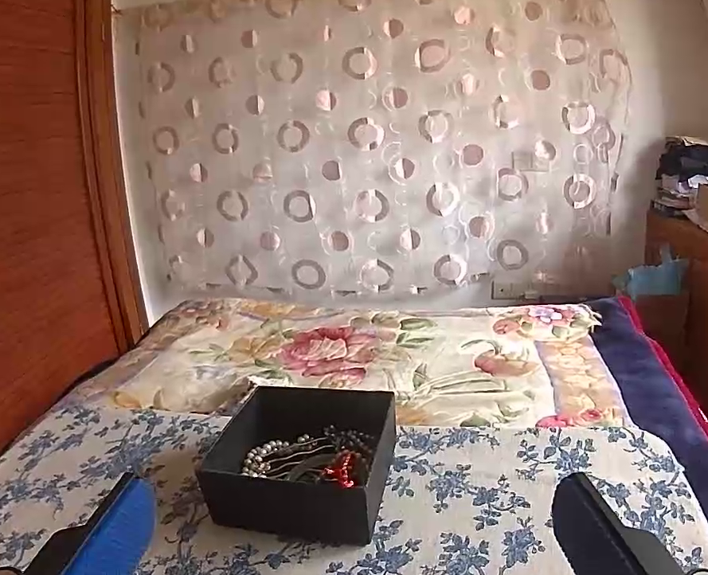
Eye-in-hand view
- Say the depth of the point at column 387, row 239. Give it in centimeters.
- ~222.0 centimeters
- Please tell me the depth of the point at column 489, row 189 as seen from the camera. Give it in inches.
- ~82.4 inches
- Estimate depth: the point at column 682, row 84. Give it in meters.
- ~1.786 meters
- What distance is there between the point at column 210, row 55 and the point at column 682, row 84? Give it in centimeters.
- ~221.2 centimeters
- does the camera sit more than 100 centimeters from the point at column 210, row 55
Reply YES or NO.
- YES
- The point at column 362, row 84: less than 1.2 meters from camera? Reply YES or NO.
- NO
